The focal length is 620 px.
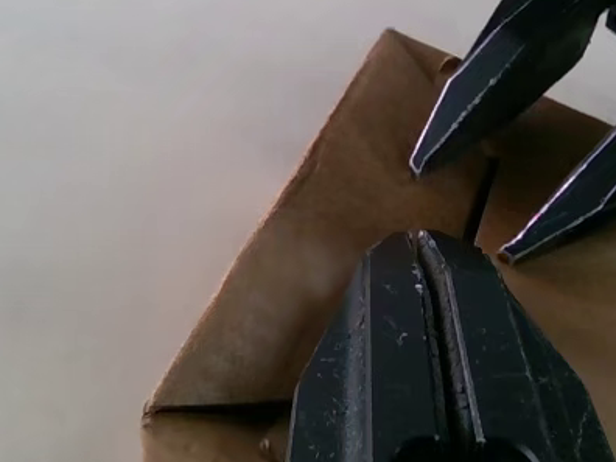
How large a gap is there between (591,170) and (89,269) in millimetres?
122

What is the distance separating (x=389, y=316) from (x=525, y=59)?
0.076m

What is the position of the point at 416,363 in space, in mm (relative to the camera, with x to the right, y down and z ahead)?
(11, 14, 63)

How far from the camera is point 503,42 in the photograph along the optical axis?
11.9 centimetres

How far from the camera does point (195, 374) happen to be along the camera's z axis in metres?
0.085

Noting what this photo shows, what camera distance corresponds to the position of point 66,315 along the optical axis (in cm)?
15.3

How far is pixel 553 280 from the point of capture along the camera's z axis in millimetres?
109

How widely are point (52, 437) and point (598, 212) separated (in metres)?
0.120

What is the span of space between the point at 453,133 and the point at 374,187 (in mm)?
20

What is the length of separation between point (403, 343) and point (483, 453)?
0.56 inches

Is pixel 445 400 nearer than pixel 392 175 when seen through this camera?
Yes

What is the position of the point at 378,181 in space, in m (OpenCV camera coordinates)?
(0.014, -0.010, 0.116)

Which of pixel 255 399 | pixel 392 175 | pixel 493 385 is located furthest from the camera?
pixel 392 175

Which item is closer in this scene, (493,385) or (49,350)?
(493,385)

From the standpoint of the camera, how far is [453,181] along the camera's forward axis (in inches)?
4.77

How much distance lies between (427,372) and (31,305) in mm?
120

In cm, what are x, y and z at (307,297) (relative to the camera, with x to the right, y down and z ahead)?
(0.0, 1.1, 9.9)

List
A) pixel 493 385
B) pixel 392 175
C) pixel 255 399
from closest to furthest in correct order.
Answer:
pixel 493 385, pixel 255 399, pixel 392 175

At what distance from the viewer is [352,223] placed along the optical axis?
10.9 cm

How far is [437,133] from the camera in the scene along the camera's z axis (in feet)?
0.391

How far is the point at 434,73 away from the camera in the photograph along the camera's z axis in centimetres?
13.3

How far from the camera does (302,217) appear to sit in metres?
0.105

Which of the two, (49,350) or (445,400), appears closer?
(445,400)
